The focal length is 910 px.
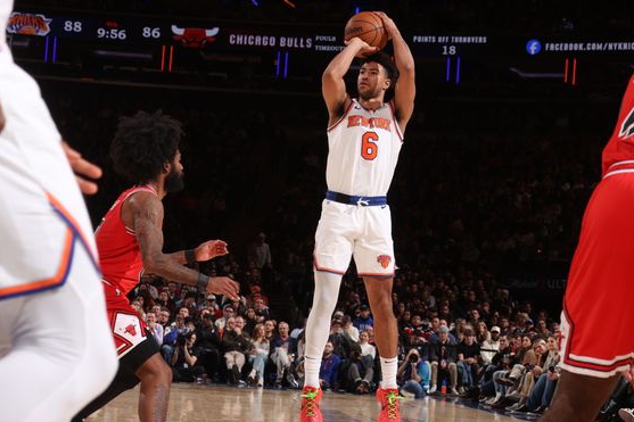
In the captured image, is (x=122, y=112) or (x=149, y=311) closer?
(x=149, y=311)

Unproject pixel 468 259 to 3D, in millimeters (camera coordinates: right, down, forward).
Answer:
(3329, 1074, 20154)

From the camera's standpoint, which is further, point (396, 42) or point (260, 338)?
point (260, 338)

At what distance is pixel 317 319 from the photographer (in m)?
6.15

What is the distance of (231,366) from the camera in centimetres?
1330

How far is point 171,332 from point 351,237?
7570 mm

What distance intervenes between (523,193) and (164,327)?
1097cm

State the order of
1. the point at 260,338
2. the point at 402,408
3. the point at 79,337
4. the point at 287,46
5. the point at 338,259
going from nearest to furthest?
the point at 79,337, the point at 338,259, the point at 402,408, the point at 260,338, the point at 287,46

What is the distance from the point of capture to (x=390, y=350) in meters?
6.40

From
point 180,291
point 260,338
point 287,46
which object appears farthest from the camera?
point 287,46

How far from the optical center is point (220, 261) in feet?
64.8

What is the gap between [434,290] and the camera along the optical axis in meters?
18.2

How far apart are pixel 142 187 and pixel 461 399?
924 centimetres

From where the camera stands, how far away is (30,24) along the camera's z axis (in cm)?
2233

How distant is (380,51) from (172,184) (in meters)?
2.51

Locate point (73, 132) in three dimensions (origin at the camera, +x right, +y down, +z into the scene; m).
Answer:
(-6.40, -2.06, 23.85)

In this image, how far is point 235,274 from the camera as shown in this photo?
18.9 meters

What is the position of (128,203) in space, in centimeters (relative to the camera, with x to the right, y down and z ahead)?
(-96, -4, 462)

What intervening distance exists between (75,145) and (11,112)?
2259 cm

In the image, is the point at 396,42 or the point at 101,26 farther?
the point at 101,26

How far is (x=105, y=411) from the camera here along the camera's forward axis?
7.84m

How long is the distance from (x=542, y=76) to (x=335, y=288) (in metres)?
20.4

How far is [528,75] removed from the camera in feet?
82.6
